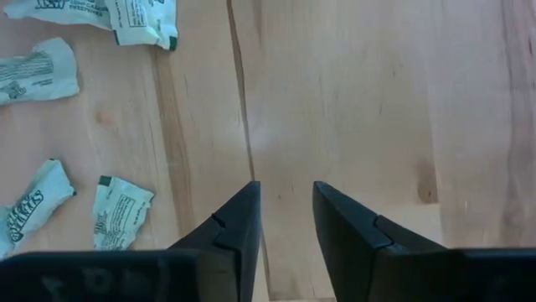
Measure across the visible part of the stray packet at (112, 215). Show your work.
True size: about 2.6 cm
Edge pixels: (93, 208), (140, 226)
Size in the image = sqrt((140 - 93)^2 + (226 - 208)^2) = 50 px
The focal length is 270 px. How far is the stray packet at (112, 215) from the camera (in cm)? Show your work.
Depth = focal length * true size / size in the image = 270 * 2.6 / 50 = 14.0 cm
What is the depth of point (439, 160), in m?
0.125
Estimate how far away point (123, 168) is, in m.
0.145
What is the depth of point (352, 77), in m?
0.127
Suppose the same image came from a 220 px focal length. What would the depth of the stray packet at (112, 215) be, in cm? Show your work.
Depth = focal length * true size / size in the image = 220 * 2.6 / 50 = 11.4 cm
